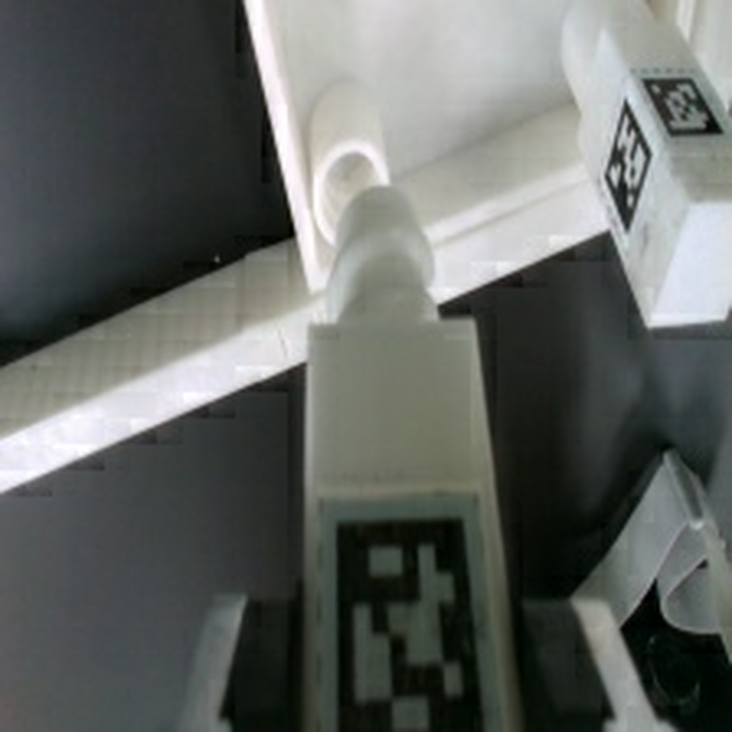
What's the range from the camera to pixel (86, 109)?
approximately 8.5 inches
How much is the distance from pixel (668, 135) to pixel (331, 217)?
approximately 5.0 inches
Are the camera and pixel (11, 645) separated by more than 30 inches?
no
